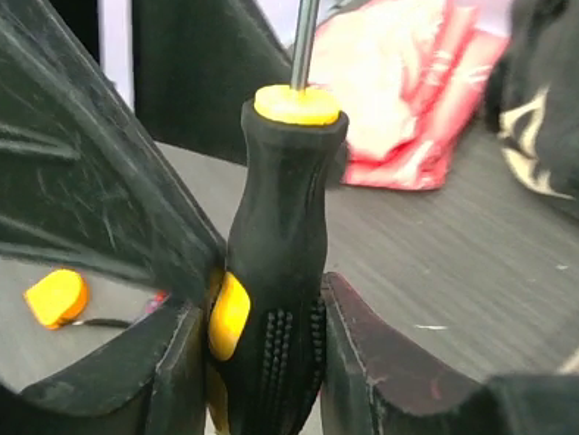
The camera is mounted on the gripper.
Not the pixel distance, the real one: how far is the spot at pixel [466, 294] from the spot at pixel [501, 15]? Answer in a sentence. The distance separating the spot at pixel [466, 294] and the spot at pixel [501, 15] is roughly 35.7 cm.
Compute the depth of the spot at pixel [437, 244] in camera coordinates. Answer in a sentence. The estimated depth of the spot at pixel [437, 244] from the camera is 54.5 cm.
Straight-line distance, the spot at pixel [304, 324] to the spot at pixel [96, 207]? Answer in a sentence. The vector from the spot at pixel [304, 324] to the spot at pixel [96, 207] has a length of 4.6 cm.
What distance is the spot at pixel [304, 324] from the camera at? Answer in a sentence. Looking through the camera, the spot at pixel [304, 324] is about 10.9 cm away.
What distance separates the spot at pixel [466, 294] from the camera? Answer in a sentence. The spot at pixel [466, 294] sits 50.8 cm from the camera.
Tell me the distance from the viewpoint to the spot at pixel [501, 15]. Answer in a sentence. The depth of the spot at pixel [501, 15] is 67.3 cm.
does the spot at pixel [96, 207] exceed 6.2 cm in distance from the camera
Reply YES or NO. YES
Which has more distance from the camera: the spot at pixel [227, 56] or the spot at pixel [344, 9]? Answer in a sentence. In terms of distance to the camera, between the spot at pixel [344, 9] and the spot at pixel [227, 56] the larger belongs to the spot at pixel [344, 9].
